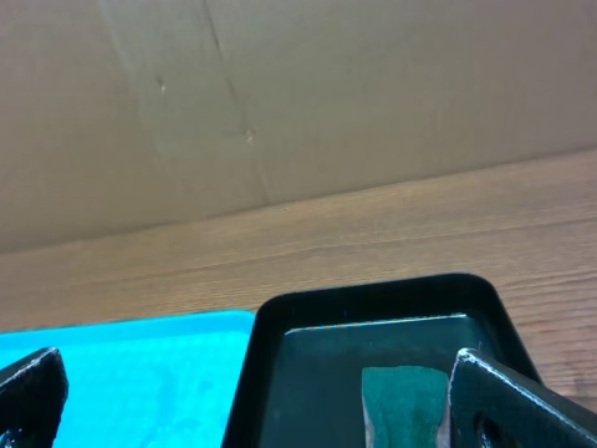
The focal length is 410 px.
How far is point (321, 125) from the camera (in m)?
0.579
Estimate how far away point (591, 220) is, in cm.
39.5
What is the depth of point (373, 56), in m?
0.521
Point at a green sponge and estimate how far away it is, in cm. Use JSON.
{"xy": [404, 391], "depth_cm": 25.5}
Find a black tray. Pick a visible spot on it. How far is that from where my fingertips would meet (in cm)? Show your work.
Where the fingertips would meet: pixel (255, 370), depth ≈ 9.5 cm
Black tray: pixel (330, 331), depth ≈ 35.8 cm
Ahead = object depth − fingertip depth = 35.8 − 9.5 = 26.3 cm
Right of the fingertips ≈ 6.6 cm
Down from the fingertips ≈ 6.2 cm
Distance = √(ahead² + right² + down²) = √(26.3² + 6.6² + 6.2²) = 27.8 cm
